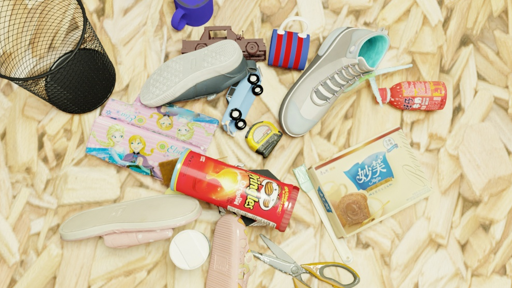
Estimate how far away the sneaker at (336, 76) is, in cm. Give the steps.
Opposite edges: (281, 127), (385, 30)
Real size across the view ≈ 27.3 cm
Apparent size = √((385 − 281)² + (127 − 30)²) = 142 px
Focal length ≈ 470 px
Distance from the camera = focal length × real size / apparent size = 470 × 27.3 / 142 = 90.4 cm
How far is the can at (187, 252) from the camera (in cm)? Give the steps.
Opposite edges: (168, 250), (210, 249)
Real size across the view ≈ 7.5 cm
Apparent size = √((210 − 168)² + (250 − 249)²) = 42 px
Distance from the camera = focal length × real size / apparent size = 470 × 7.5 / 42 = 83.9 cm
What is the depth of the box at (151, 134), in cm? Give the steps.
Opposite edges: (96, 118), (204, 153)
Real size across the view ≈ 22.3 cm
Apparent size = √((204 − 96)² + (153 − 118)²) = 114 px
Distance from the camera = focal length × real size / apparent size = 470 × 22.3 / 114 = 91.9 cm
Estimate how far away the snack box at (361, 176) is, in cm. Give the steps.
Opposite edges: (321, 204), (417, 158)
Real size across the view ≈ 21.0 cm
Apparent size = √((417 − 321)² + (204 − 158)²) = 106 px
Distance from the camera = focal length × real size / apparent size = 470 × 21.0 / 106 = 93.1 cm
